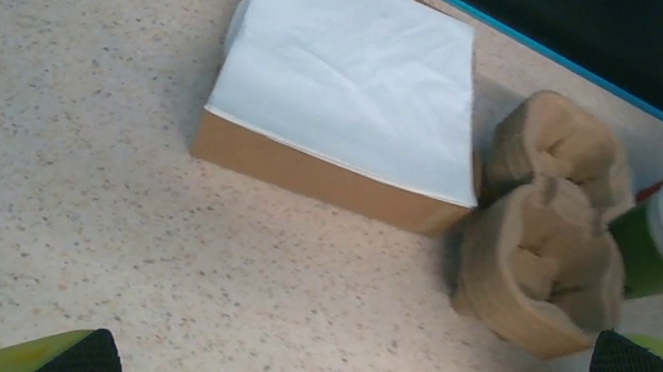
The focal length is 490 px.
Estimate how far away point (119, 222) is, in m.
0.314
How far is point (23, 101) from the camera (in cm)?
32.3
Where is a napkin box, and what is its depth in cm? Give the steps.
Pixel: (348, 84)
Edges: (226, 40), (473, 127)
Apparent size = √((473 - 226)² + (127 - 40)²) = 262 px
Physical size ≈ 20.3 cm
Distance = focal length × physical size / apparent size = 490 × 20.3 / 262 = 38.0 cm
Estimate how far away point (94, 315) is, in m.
0.284
